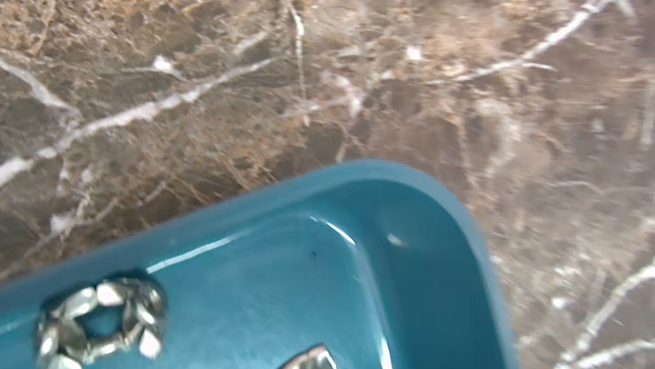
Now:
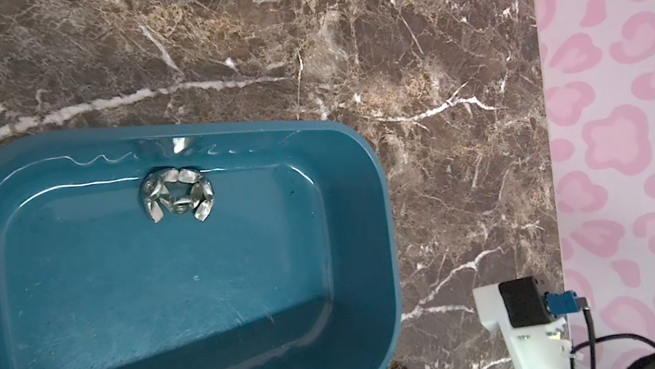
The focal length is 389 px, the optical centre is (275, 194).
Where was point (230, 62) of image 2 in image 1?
[163, 63]
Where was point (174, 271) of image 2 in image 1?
out of view
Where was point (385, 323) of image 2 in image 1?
out of view
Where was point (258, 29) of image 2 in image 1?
out of view
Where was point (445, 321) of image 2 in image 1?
out of view
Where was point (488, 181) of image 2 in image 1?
out of view
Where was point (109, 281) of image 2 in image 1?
out of view
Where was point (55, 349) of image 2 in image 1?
out of view
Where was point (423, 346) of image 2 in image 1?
out of view
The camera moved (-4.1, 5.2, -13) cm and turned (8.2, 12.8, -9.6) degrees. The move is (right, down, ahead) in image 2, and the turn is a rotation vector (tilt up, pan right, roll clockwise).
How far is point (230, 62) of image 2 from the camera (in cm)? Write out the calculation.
Match in image 1: (163, 63)
Lens distortion: small, but non-square pixels can throw off triangulation
Depth by eye ≈ 28.3 cm
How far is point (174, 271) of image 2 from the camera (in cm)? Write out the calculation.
Match in image 1: out of view, so can't triangulate
Depth by eye ≈ 25.1 cm
